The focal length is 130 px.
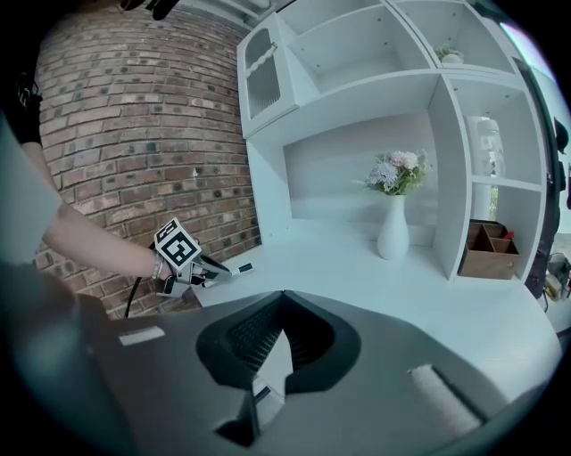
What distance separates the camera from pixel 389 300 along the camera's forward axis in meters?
0.221

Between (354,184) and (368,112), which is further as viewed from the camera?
(354,184)

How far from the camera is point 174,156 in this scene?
1.380ft

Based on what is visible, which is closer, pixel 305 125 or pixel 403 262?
pixel 403 262

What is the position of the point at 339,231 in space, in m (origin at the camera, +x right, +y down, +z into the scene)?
(0.261, 0.025, 0.607)

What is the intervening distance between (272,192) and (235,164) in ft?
0.822

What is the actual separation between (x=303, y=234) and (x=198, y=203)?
0.541m

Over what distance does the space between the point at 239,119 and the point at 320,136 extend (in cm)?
46.0

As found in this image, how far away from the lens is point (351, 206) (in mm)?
629

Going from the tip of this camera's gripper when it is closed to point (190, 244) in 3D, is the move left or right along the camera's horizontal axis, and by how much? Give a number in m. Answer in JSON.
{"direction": "left", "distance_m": 0.173}

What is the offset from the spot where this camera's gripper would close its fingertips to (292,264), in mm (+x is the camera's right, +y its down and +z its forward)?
(34, 76, 336)

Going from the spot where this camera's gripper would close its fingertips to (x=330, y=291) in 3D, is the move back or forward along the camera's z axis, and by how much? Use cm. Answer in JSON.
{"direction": "forward", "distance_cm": 18.4}

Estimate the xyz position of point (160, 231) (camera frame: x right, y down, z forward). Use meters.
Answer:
(-0.258, 0.011, 0.221)

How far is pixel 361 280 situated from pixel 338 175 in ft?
1.696

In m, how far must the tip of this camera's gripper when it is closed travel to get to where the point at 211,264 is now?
0.281

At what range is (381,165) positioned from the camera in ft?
0.981

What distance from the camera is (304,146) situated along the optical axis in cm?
69.2

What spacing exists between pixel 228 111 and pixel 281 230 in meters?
0.718

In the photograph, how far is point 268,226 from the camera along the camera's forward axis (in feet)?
2.173

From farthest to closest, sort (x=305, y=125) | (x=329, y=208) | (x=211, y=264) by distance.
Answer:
(x=329, y=208)
(x=305, y=125)
(x=211, y=264)

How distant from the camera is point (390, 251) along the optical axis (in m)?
0.349

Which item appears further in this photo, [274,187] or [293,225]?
[293,225]

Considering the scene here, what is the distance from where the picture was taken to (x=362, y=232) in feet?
1.762

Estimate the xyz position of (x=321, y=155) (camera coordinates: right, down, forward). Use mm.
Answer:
(199, -373, 650)

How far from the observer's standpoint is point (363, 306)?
0.744 ft

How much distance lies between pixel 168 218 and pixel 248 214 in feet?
1.306

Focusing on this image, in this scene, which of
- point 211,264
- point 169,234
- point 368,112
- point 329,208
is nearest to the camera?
point 169,234
